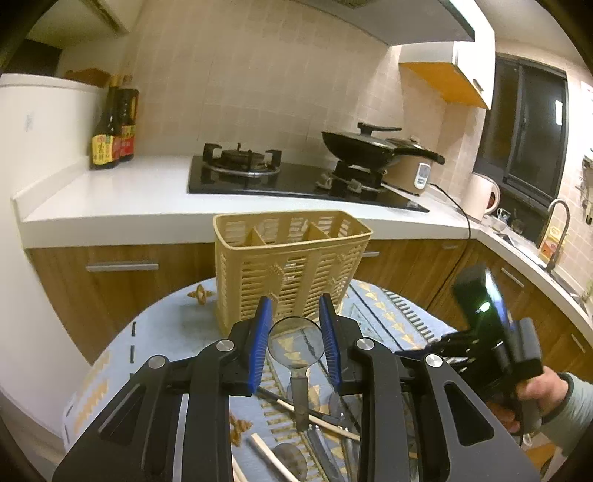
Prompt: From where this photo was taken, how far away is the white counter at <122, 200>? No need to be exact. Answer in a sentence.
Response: The white counter at <122, 200> lies at roughly 11 inches from the camera.

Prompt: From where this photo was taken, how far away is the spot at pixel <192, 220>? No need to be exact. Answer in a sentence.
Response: The spot at pixel <192, 220> lies at roughly 12 inches from the camera.

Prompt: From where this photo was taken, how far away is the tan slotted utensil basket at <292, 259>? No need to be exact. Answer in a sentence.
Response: The tan slotted utensil basket at <292, 259> lies at roughly 9 inches from the camera.

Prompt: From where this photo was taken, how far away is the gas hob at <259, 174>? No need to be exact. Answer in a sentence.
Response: The gas hob at <259, 174> lies at roughly 21 inches from the camera.

